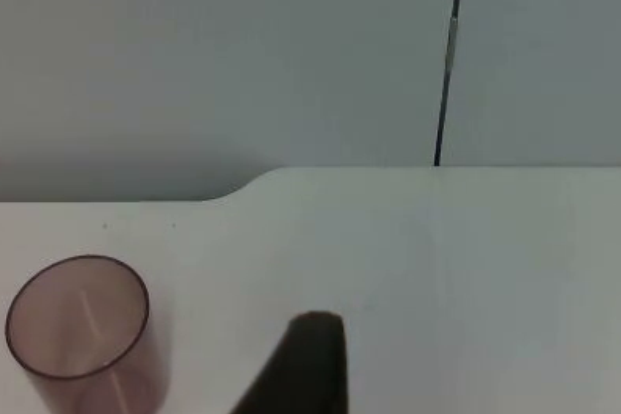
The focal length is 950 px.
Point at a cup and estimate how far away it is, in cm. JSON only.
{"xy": [82, 344], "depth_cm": 53.4}
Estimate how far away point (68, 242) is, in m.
0.631
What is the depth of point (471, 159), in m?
0.680
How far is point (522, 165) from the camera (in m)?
0.687
